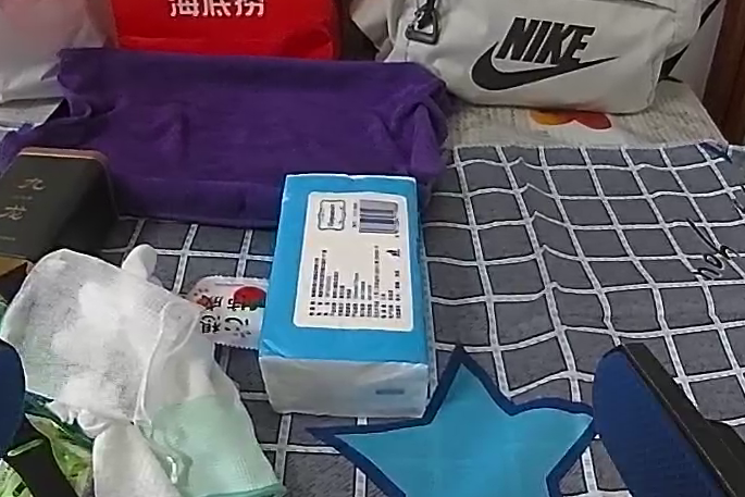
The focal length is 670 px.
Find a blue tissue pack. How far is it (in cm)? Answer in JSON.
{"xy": [347, 346], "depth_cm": 33.9}
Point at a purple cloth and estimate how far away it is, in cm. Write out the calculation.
Position in the image: (196, 135)
Edge pixels: (19, 130), (442, 150)
Apparent size = sqrt((442 - 19)^2 + (150 - 130)^2) = 423 px
Actual size: about 36.0 cm
Distance = focal length * actual size / apparent size = 670 * 36.0 / 423 = 57.0 cm
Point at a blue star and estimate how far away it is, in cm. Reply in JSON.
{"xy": [473, 474], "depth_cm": 32.3}
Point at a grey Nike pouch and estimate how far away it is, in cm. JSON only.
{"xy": [541, 17], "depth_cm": 59.4}
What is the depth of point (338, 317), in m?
0.355
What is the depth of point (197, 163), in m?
0.565
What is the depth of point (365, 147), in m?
0.577
